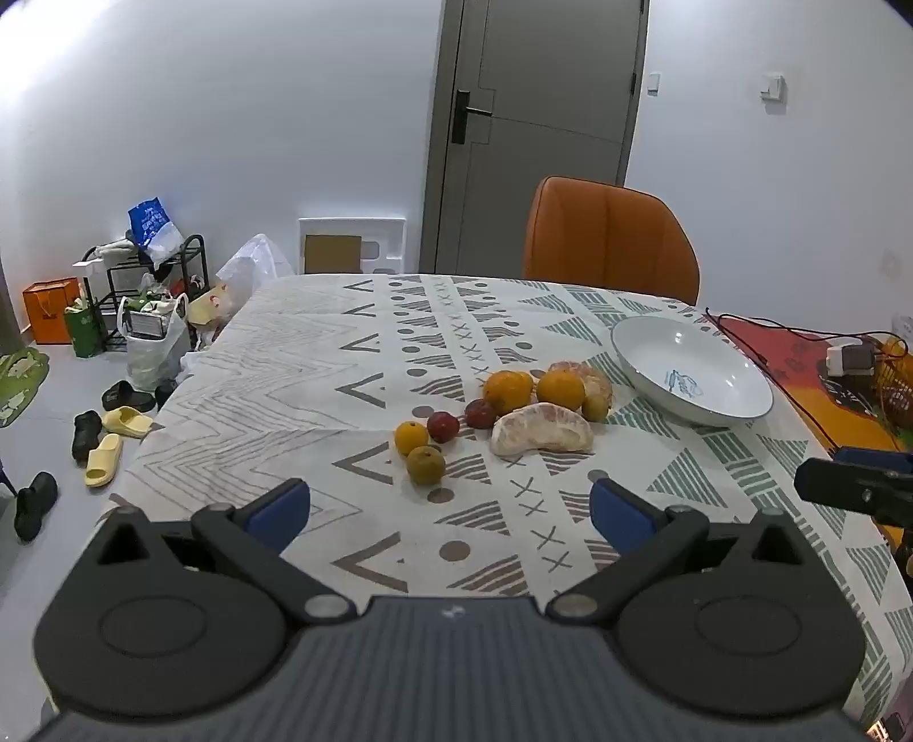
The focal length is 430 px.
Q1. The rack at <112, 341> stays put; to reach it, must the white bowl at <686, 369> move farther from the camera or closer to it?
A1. farther

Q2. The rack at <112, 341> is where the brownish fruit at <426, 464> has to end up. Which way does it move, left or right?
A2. left

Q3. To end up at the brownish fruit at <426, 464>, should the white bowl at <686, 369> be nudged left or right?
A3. left

